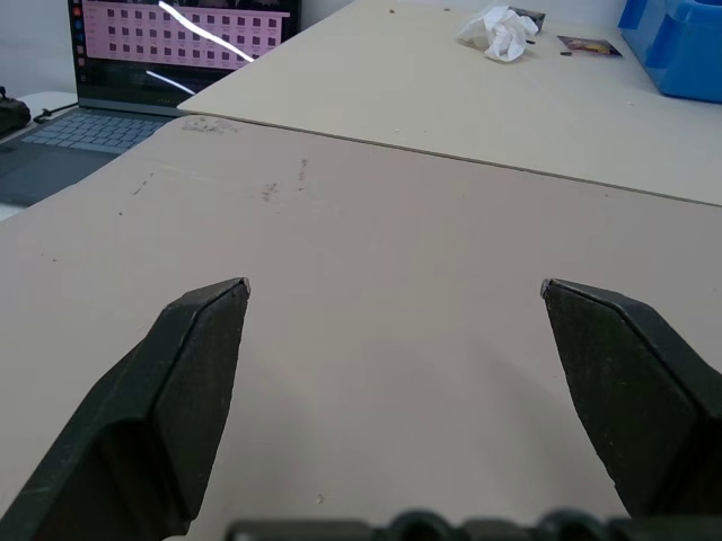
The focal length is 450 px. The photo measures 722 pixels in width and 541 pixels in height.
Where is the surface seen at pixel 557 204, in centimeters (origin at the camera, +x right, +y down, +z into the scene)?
(8.9, -3.0, 20.2)

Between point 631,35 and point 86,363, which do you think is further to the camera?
point 631,35

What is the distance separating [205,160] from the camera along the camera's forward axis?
0.221 m

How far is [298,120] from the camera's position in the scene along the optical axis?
259mm

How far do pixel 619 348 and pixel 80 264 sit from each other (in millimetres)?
166

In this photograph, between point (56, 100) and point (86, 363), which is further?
point (56, 100)

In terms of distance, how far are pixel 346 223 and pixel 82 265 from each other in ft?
0.322

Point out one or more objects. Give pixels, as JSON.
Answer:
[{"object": "laptop", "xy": [125, 68]}]

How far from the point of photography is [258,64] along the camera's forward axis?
339 mm

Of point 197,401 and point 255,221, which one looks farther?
point 255,221

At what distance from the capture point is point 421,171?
0.220 m

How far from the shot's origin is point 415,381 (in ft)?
0.404

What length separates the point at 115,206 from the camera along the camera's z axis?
0.185m

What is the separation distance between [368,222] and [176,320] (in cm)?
12.0

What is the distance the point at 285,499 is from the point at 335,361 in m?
0.041

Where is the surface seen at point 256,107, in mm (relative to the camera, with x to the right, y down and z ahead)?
(-64, -100, 270)

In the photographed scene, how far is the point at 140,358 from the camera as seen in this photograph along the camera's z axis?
64mm

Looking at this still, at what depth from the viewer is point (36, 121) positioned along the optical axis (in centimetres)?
58.1
